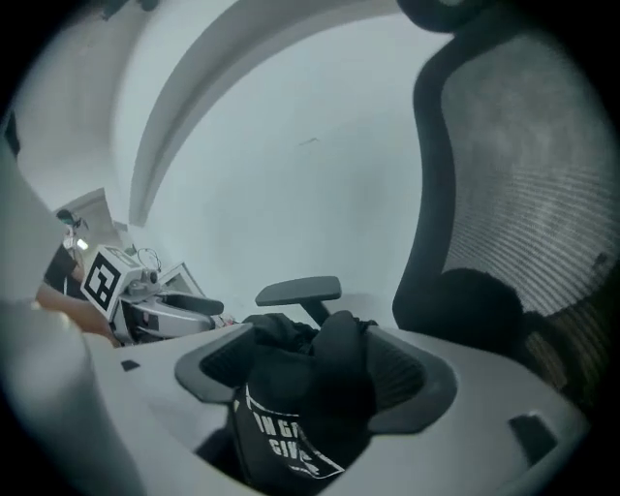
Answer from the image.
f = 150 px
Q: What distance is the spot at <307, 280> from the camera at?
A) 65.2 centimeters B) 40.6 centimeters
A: B
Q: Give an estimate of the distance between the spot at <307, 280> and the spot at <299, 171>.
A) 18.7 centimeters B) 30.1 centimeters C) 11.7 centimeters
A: B
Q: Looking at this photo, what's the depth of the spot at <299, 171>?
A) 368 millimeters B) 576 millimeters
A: A
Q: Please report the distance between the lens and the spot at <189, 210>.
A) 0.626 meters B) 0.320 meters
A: A
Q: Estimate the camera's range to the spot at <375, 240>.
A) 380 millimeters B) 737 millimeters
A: A
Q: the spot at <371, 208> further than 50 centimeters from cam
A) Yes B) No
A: B
